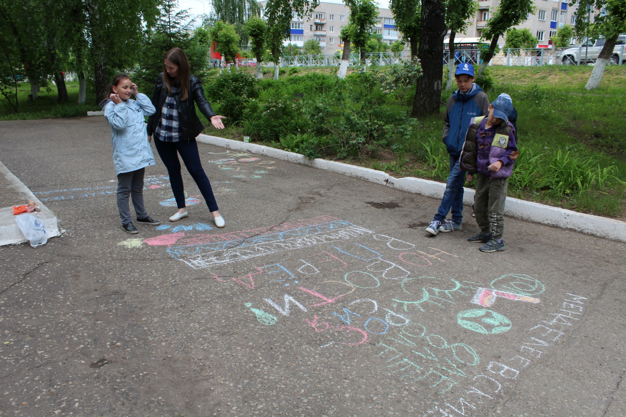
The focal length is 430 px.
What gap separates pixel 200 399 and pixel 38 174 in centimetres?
654

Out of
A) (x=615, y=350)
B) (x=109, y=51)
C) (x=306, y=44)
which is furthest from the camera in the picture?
(x=306, y=44)

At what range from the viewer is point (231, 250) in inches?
166

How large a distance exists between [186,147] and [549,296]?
369 cm

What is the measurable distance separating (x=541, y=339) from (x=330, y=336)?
4.60ft

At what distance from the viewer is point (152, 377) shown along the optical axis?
2.44 meters

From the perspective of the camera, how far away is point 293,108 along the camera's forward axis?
10.2 m

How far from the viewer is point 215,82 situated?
12.8 meters

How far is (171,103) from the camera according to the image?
4453mm

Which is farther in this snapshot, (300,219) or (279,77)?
(279,77)

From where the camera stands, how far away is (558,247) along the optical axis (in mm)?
4539

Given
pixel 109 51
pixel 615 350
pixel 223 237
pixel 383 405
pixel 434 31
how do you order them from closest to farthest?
pixel 383 405, pixel 615 350, pixel 223 237, pixel 434 31, pixel 109 51

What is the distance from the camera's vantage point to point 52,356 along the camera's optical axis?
2.58 m

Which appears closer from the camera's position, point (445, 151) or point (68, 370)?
point (68, 370)

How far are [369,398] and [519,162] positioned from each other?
5.29 metres

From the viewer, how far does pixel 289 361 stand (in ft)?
8.53

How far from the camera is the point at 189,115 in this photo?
4.48 metres

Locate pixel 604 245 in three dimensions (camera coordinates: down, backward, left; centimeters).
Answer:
(40, -460, -311)

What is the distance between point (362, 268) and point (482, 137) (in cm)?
180

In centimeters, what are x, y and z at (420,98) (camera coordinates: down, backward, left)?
(-263, -1029, -256)

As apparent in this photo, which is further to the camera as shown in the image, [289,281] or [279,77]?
[279,77]

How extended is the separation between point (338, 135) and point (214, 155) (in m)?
2.76

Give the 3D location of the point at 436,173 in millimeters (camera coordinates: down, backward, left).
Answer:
(-547, -6723, -1925)
